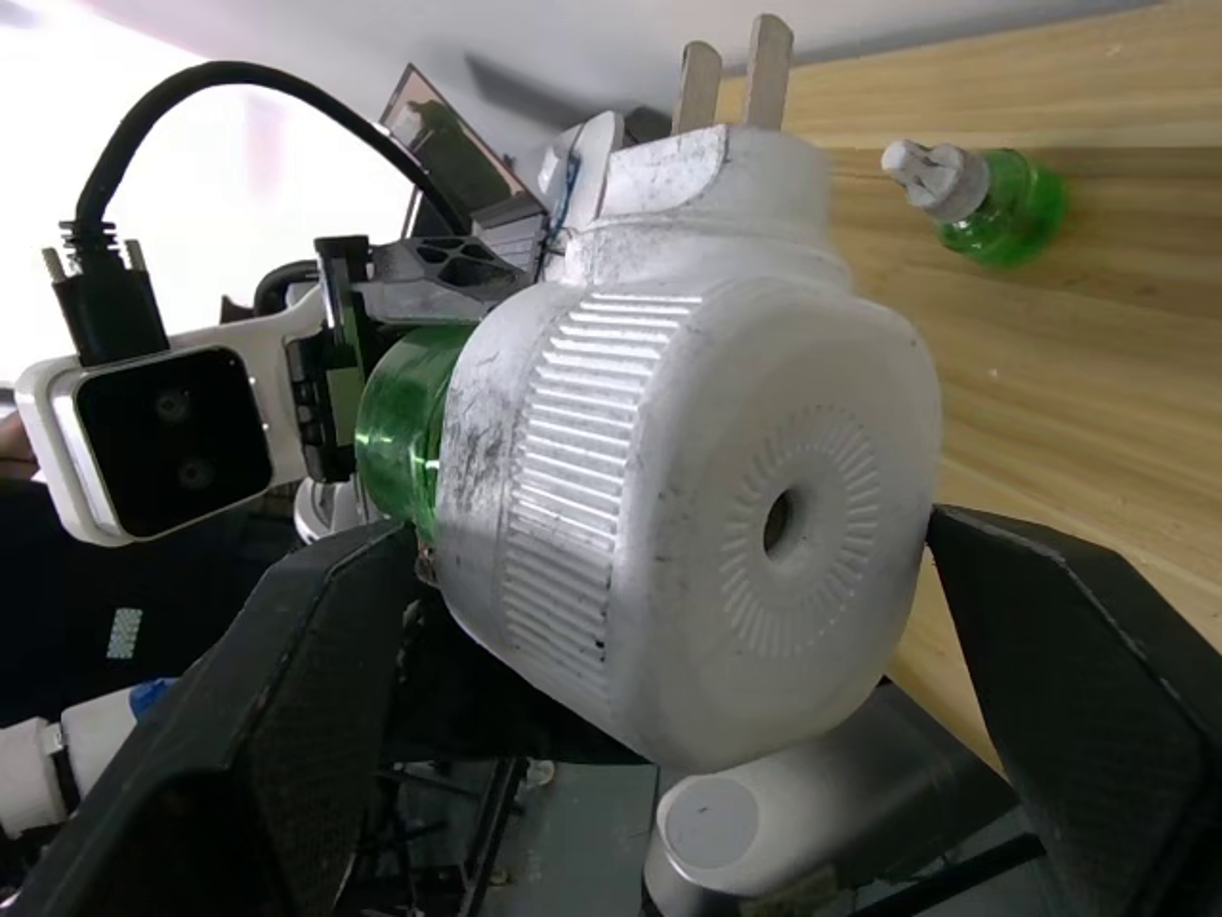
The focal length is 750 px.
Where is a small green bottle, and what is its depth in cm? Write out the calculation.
Location: (995, 205)
Edges: (967, 255), (976, 153)
Apparent size = √((976 - 967)² + (255 - 153)²) = 102 px
True size ≈ 3.9 cm
Distance from the camera = focal length · true size / apparent size = 750 · 3.9 / 102 = 28.7 cm
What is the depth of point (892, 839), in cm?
42.6
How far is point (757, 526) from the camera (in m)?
0.082
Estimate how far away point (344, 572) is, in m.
0.078
